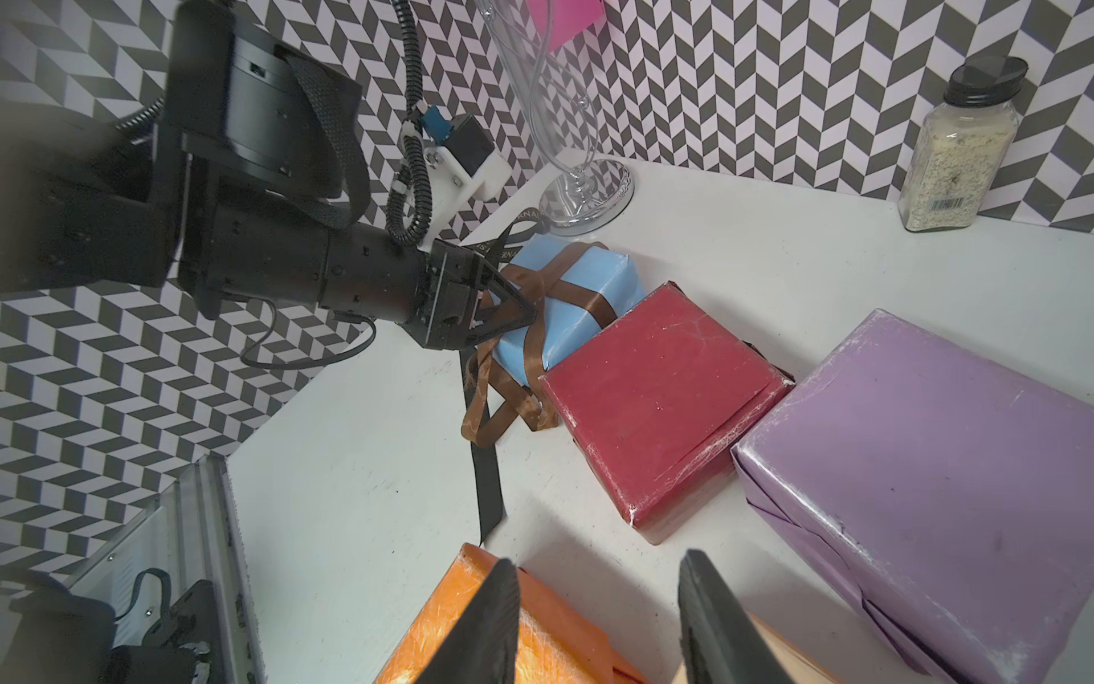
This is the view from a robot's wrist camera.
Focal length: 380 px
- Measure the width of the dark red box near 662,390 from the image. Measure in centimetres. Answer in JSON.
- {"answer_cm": 13.3}
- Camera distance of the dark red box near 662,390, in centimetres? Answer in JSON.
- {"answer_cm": 26.6}
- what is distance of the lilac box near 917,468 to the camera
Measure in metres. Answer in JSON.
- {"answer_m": 0.193}
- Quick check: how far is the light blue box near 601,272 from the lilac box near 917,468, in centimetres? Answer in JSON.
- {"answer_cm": 24.8}
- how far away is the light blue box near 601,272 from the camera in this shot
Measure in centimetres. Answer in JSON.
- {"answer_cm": 35.2}
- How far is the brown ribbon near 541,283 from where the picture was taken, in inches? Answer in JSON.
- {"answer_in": 14.7}
